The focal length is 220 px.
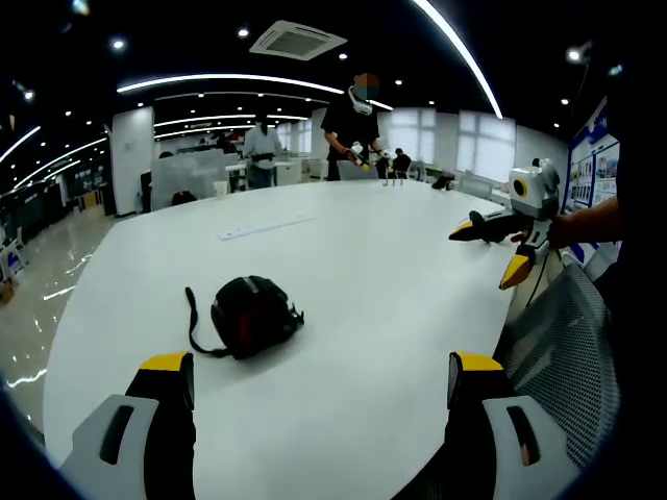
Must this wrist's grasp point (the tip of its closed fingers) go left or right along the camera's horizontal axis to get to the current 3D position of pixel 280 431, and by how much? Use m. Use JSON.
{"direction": "left", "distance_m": 0.049}

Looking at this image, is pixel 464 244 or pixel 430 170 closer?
pixel 464 244

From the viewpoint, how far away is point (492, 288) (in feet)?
1.20

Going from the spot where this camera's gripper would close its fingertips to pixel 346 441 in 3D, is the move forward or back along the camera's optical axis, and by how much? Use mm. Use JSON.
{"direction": "forward", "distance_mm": 34}

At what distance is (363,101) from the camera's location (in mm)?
1383

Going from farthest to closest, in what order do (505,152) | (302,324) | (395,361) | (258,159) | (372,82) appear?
1. (505,152)
2. (258,159)
3. (372,82)
4. (302,324)
5. (395,361)

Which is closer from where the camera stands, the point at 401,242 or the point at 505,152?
the point at 401,242

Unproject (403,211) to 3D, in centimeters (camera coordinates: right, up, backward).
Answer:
(30.8, 17.3, -86.0)

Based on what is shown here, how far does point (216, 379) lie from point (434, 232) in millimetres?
683

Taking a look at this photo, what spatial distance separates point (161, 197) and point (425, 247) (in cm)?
123.3

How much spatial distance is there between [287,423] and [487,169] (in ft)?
19.96

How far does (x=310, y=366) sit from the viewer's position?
230 millimetres

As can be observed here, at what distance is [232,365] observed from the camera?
8.59 inches

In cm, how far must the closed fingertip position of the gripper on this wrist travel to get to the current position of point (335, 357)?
14.2

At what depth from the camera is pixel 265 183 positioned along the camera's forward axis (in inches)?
113.06

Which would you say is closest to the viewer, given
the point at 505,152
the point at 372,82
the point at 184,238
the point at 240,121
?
the point at 184,238

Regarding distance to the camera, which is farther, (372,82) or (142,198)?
(142,198)

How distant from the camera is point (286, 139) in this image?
559.9 centimetres

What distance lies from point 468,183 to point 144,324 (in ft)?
9.52

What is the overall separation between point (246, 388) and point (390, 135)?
7.28 meters

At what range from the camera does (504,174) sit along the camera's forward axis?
383.1cm

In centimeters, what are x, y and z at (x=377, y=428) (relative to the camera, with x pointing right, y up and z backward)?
(4.7, -16.8, -16.0)

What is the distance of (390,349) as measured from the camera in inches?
9.94

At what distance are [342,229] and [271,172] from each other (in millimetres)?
2612

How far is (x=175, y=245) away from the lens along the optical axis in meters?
0.50

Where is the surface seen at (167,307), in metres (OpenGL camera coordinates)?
(-0.268, -0.089, -0.287)

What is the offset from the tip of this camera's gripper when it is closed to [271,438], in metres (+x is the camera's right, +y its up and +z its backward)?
(-0.057, -0.113, -0.032)
